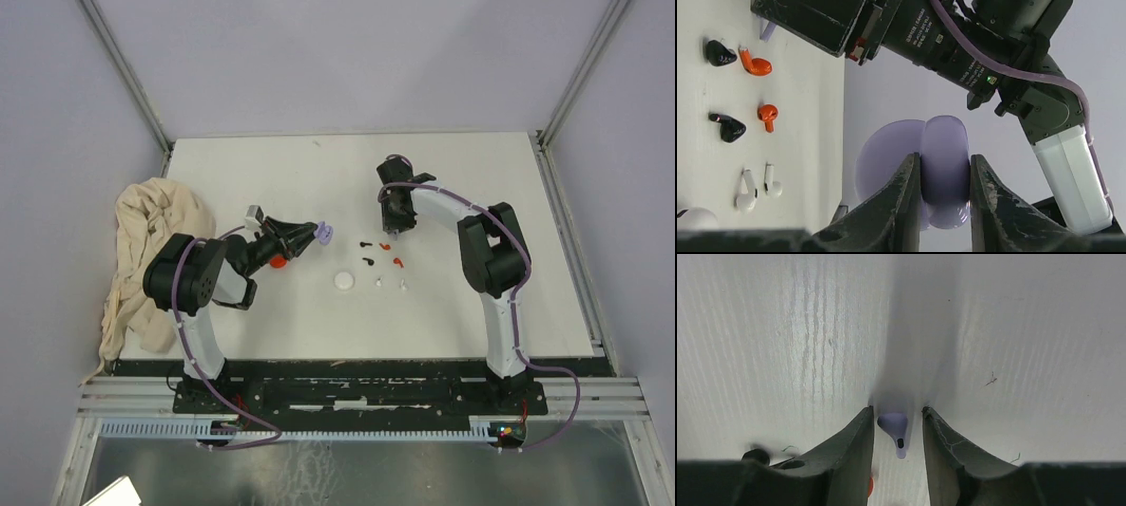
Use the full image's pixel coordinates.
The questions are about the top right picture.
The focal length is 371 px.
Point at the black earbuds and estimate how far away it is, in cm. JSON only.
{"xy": [720, 53], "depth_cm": 22.6}
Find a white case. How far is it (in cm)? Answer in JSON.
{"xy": [685, 218], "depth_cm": 19.0}
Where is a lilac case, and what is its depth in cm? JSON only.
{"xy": [945, 133], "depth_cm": 14.4}
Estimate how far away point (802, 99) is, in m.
0.45
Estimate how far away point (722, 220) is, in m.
0.26
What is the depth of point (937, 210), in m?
0.14
